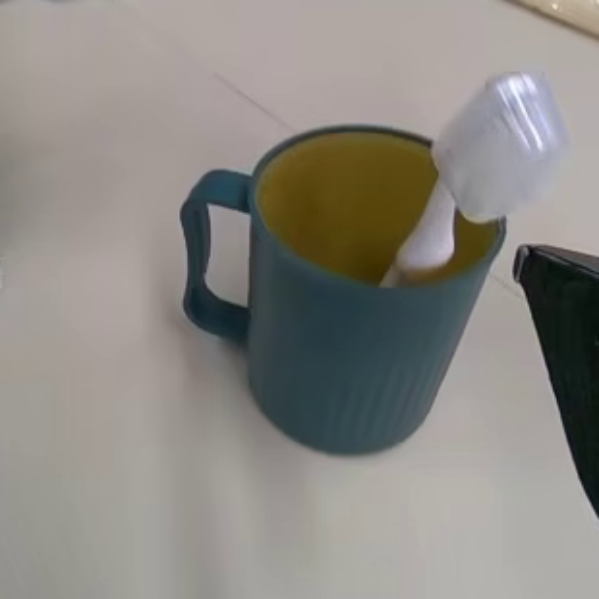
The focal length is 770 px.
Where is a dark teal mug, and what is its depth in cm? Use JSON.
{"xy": [350, 352], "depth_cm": 23.3}
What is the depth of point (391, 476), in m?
0.265
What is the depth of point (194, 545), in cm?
24.9
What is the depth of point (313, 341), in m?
0.235
